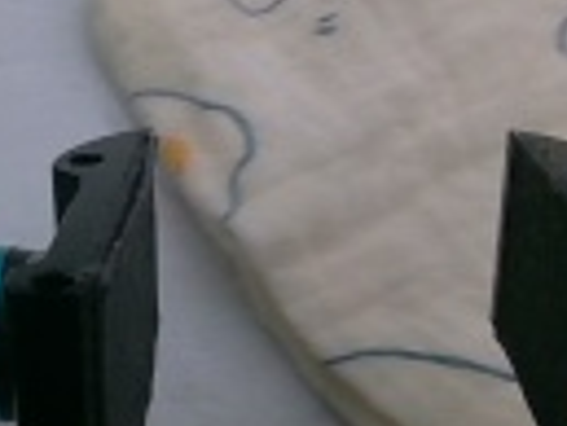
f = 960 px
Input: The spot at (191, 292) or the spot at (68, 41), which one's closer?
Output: spot at (191, 292)
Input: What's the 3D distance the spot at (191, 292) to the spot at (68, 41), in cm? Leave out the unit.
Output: 4.9
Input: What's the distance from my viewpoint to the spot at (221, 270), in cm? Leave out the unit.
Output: 13.4
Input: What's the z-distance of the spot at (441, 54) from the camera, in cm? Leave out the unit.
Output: 15.6
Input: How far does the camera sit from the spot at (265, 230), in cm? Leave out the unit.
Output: 13.7
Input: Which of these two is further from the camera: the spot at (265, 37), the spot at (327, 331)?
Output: spot at (265, 37)
